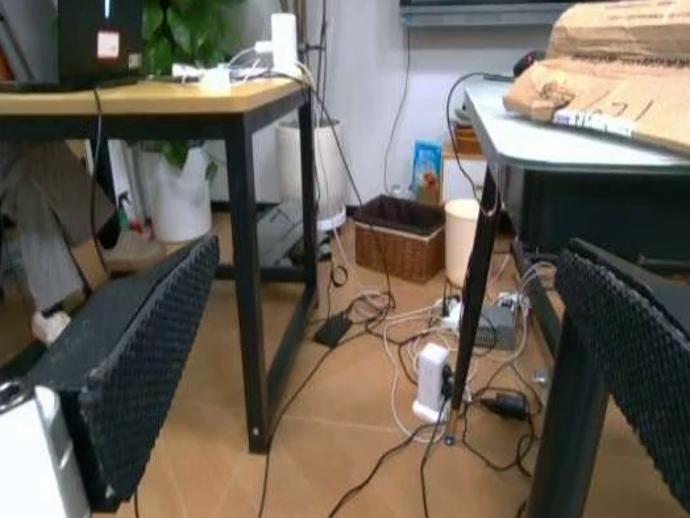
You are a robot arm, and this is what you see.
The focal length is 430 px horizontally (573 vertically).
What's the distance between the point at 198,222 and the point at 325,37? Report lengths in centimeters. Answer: approx. 111.3 cm
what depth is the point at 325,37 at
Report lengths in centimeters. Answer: approx. 251.8 cm
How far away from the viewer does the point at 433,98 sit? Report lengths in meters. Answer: approx. 2.519 m
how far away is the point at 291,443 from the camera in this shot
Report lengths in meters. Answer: approx. 1.234 m
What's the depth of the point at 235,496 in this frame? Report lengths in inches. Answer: approx. 43.2 in
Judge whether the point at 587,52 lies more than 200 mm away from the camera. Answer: yes
